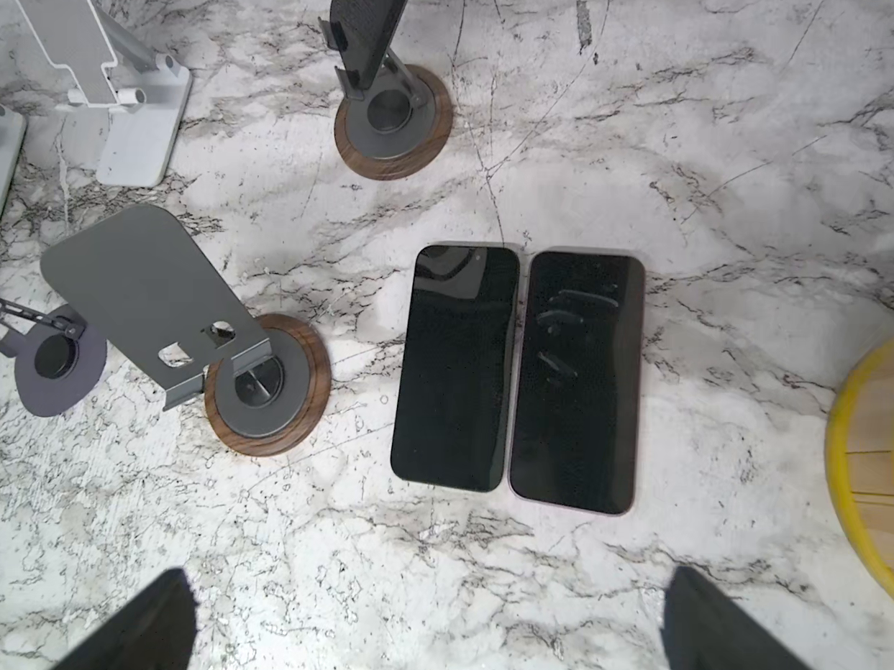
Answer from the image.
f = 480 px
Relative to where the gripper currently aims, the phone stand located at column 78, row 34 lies 260 mm to the left and 110 mm up.
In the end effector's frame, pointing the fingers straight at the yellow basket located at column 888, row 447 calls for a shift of 210 mm to the right and 56 mm down.
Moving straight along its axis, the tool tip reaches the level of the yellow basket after 114 mm.
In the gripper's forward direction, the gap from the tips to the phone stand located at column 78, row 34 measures 344 mm.
